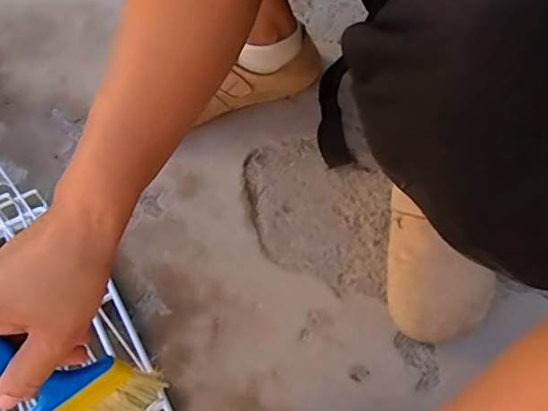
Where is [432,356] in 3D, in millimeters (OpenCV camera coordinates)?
(152, 145, 490)

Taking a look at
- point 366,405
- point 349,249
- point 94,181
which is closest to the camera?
point 94,181

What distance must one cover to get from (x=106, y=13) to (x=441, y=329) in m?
0.574

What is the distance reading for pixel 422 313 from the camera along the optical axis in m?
0.466

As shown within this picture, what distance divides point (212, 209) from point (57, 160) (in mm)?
192

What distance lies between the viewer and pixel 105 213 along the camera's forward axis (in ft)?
0.984

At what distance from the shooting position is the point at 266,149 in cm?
59.6

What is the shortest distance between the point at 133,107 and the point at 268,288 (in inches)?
10.39

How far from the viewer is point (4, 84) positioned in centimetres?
63.4

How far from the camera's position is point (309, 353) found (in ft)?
1.611

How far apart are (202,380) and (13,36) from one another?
1.687ft

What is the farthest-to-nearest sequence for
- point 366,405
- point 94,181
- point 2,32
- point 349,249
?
point 2,32 > point 349,249 > point 366,405 > point 94,181

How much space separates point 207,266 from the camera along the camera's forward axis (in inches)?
20.45

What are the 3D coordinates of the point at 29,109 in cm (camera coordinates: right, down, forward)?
(-29.4, -11.5, 62.0)

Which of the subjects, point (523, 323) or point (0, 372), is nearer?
point (0, 372)

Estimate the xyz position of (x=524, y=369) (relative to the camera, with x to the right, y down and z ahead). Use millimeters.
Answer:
(141, 92, 287)

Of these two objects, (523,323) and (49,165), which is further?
(49,165)

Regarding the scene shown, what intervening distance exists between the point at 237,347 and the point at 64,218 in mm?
246

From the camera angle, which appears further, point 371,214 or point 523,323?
point 371,214

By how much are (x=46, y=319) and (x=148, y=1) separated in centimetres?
19.7

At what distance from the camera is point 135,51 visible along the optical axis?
0.314 metres

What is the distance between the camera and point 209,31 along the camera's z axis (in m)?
0.319

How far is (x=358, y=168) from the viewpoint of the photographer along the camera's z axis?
582 millimetres
